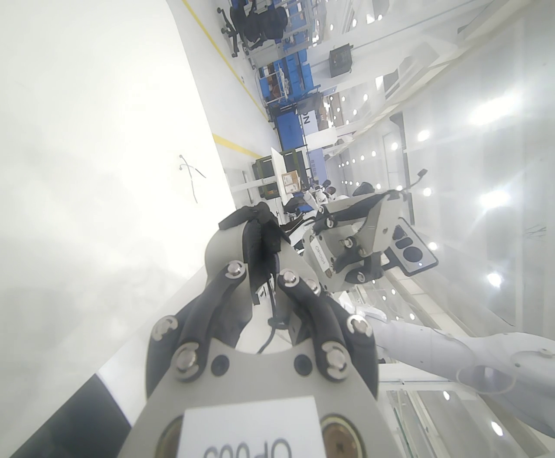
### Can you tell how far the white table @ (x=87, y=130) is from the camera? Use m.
0.22 m, roughly.

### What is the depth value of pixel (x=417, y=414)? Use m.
4.08 m or so.

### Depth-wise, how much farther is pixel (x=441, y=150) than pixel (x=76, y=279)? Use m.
Pixel (x=441, y=150) is 4.15 m farther back.

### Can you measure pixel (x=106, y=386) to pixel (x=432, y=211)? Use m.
The distance is about 6.10 m.

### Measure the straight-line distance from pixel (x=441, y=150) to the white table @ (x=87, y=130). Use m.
The distance is about 6.04 m.

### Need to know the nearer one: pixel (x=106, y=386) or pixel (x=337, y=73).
Pixel (x=106, y=386).

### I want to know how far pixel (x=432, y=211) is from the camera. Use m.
Its depth is about 4.65 m.

